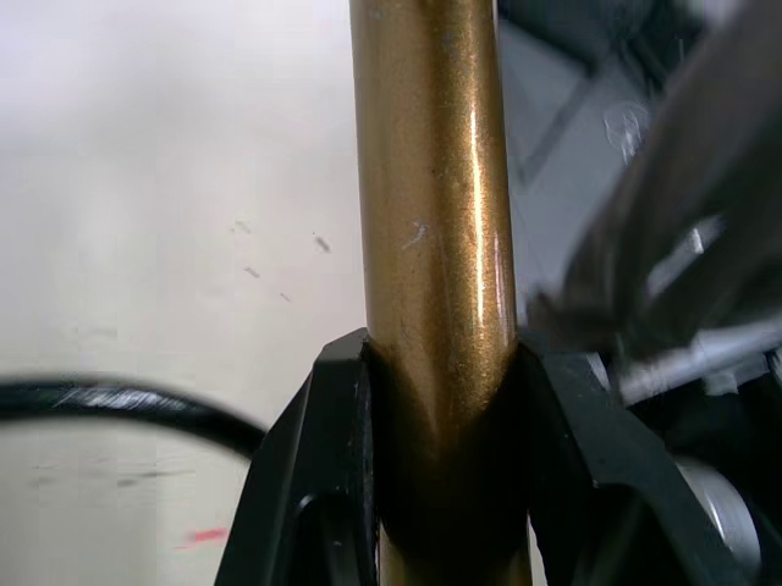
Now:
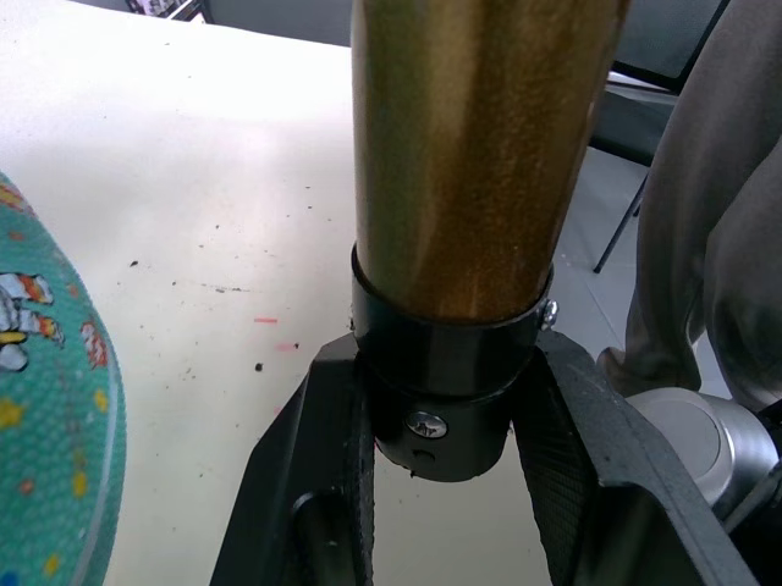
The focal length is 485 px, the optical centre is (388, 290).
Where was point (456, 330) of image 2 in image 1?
moved
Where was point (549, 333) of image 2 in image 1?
on the gripper
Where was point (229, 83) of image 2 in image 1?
[115, 24]
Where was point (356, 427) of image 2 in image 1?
on the gripper
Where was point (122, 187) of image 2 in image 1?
out of view
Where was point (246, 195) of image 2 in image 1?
[168, 280]
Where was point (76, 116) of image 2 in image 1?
out of view
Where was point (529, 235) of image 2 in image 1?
on the gripper
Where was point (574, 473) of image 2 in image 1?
on the gripper
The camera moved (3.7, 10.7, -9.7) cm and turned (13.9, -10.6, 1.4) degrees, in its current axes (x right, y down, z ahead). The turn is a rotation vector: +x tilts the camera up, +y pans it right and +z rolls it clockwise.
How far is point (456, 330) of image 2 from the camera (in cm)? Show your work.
Same point in image 1: it moved, so can't triangulate
Depth by eye ≈ 6.3 cm
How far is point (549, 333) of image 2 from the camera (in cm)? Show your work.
Same point in image 1: it moves with the camera, so can't triangulate
Depth by eye ≈ 8.2 cm
